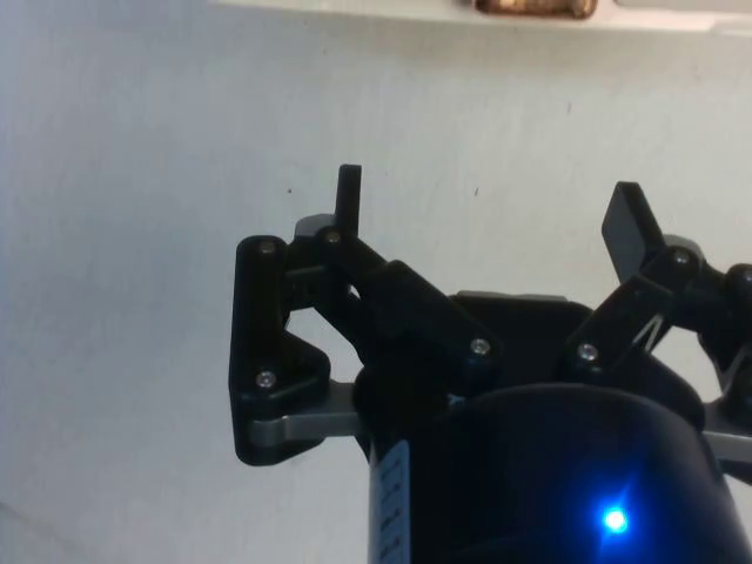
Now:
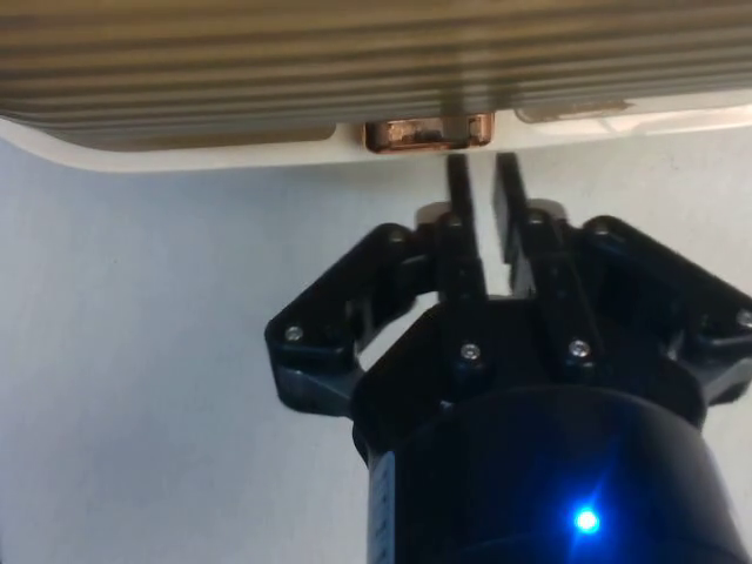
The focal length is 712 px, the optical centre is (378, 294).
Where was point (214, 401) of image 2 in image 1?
[227, 259]
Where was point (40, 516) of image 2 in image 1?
[38, 355]
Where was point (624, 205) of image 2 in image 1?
[646, 108]
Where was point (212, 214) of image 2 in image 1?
[248, 69]
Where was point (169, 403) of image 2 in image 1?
[182, 257]
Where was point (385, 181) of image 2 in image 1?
[427, 57]
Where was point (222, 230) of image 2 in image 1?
[257, 88]
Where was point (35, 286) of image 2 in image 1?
[57, 122]
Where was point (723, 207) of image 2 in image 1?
[732, 121]
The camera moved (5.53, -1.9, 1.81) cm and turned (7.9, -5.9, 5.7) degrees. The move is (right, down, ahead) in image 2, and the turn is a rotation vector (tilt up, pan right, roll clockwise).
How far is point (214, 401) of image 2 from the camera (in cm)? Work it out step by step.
Same point in image 1: (227, 259)
Lens distortion: small
Corrected for the turn = (227, 259) rotated by (-7.9, 5.9, -5.7) degrees = (304, 368)
Parallax in x = 304 - 214 = 90 px
Pixels from centre = 304 - 378 = -74 px
Depth = (focal length × move right - pixels from centre × move ahead) / parallax = (712 × 5.53 - (-74) × 1.81) / 90 = (3937.36 - (-133.94)) / 90 = 4071.3 / 90 = 45.2 cm
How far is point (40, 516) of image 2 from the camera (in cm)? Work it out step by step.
Same point in image 1: (38, 355)
Lens distortion: small
Corrected for the turn = (38, 355) rotated by (-7.9, 5.9, -5.7) degrees = (129, 481)
Parallax in x = 129 - 40 = 89 px
Pixels from centre = 129 - 378 = -249 px
Depth = (focal length × move right - pixels from centre × move ahead) / parallax = (712 × 5.53 - (-249) × 1.81) / 89 = (3937.36 - (-450.69)) / 89 = 4388.05 / 89 = 49.3 cm
